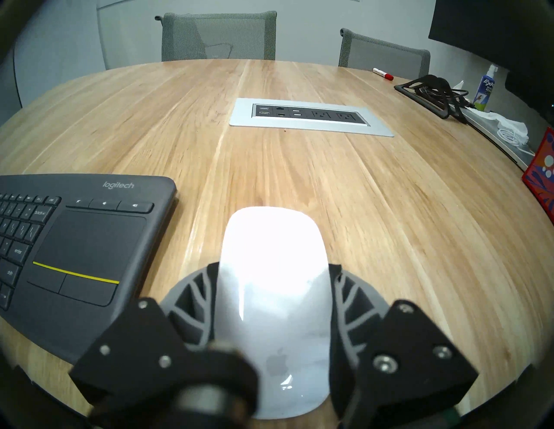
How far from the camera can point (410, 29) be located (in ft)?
4.65

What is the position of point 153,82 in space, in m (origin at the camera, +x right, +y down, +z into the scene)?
(-0.285, -0.302, 0.448)

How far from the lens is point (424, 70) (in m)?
0.81

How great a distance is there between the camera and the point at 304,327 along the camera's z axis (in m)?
0.10

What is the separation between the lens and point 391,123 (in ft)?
1.15

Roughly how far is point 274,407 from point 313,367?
0.03m

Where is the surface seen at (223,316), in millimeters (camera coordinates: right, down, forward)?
(-25, 53, 100)

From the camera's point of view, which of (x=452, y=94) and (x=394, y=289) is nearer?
(x=394, y=289)

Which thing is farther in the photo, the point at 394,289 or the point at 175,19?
the point at 175,19

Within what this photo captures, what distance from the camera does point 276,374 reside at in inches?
3.55

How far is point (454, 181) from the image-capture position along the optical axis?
23.4cm

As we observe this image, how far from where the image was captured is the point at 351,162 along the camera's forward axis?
9.45 inches

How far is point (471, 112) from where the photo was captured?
466mm

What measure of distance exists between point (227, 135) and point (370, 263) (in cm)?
22.0

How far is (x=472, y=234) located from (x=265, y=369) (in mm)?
215

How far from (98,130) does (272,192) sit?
11.01 inches

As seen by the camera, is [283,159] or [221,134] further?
[221,134]

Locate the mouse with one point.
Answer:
(274, 287)
